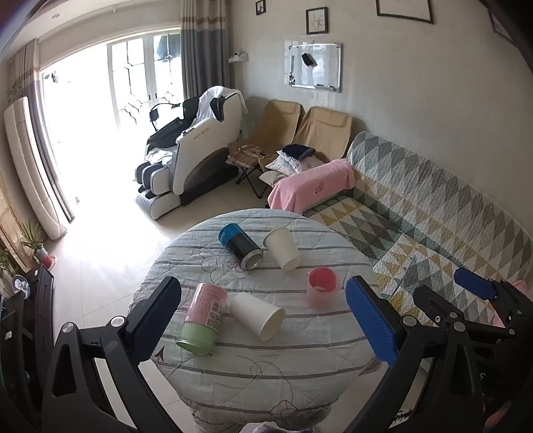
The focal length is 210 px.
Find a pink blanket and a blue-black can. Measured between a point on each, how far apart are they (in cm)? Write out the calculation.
Pink blanket: pixel (313, 190), depth ≈ 114.5 cm
Blue-black can: pixel (241, 245), depth ≈ 46.2 cm
Gap in the image plane ≈ 41.1 cm
Depth gap = 114.5 - 46.2 = 68.3 cm
Total distance = sqrt(gap in the image plane^2 + depth gap^2) = sqrt(41.1^2 + 68.3^2) = 79.7 cm
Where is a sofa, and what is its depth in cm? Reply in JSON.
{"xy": [416, 213], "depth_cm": 99.7}
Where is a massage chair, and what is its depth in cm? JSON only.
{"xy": [197, 150], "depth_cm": 172.0}
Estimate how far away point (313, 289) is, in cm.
36.2
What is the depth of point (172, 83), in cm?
213.2
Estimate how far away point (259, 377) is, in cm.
28.2
